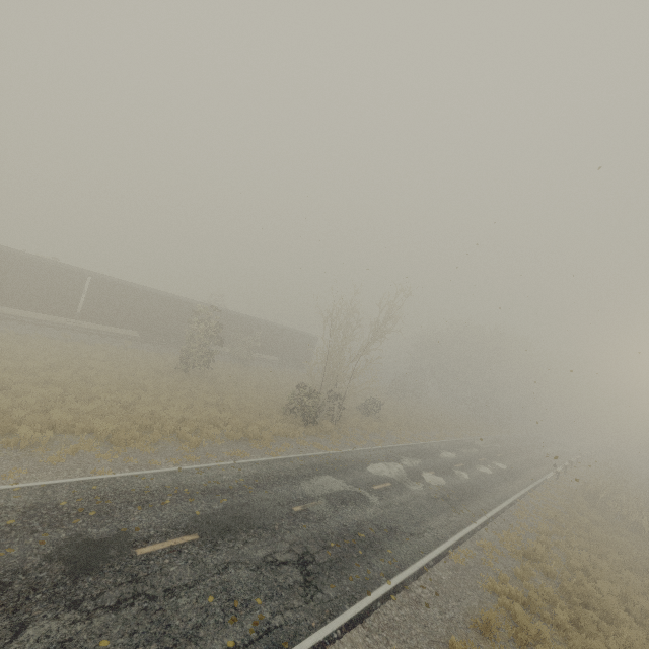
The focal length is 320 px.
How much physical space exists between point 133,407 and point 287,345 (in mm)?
25777

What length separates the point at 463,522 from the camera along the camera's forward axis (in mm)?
14570

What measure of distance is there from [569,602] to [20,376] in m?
24.2

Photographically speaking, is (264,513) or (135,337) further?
(135,337)

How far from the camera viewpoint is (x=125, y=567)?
283 inches

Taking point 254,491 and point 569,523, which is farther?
point 569,523

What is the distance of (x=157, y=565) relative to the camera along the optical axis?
7.48 metres

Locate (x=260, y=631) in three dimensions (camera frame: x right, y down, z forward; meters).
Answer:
(-1.34, 6.40, 6.77)

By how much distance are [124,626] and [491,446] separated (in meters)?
34.6

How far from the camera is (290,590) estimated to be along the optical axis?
7988 mm

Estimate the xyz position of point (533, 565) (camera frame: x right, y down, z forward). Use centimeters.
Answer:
(840, 966, 1302)

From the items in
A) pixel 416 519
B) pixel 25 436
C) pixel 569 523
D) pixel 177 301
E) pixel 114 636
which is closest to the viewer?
pixel 114 636

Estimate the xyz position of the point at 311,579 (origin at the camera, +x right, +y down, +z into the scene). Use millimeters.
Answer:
(-334, 6717, 8547)

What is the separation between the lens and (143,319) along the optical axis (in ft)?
93.8

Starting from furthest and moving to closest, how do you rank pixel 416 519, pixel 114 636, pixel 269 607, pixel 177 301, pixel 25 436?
pixel 177 301 → pixel 416 519 → pixel 25 436 → pixel 269 607 → pixel 114 636

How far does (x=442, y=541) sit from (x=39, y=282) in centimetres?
2935

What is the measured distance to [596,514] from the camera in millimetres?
21422

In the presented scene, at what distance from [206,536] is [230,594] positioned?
1849 millimetres

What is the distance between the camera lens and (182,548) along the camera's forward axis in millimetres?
8180

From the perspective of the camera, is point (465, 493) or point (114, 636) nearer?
point (114, 636)

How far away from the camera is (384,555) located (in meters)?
10.5
